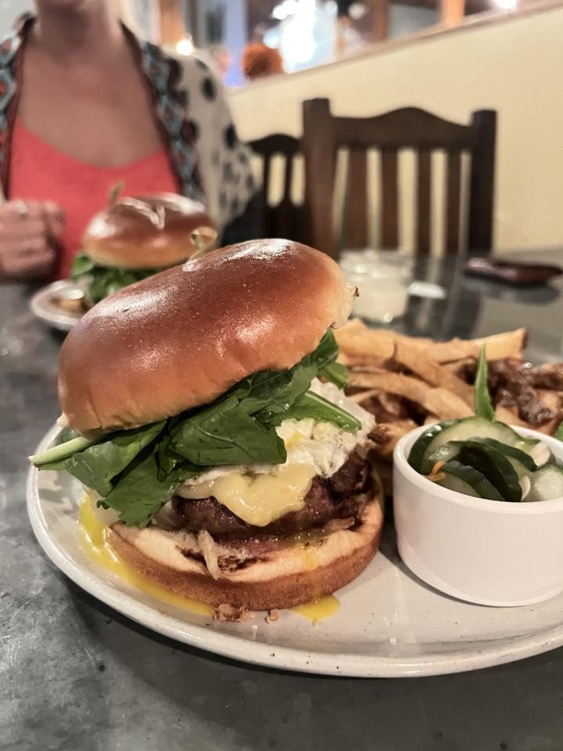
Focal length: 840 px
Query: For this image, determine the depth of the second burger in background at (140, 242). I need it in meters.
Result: 0.646 meters
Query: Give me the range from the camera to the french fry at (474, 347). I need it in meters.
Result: 0.420 meters
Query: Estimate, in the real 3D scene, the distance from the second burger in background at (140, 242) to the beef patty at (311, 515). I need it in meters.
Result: 0.377 meters
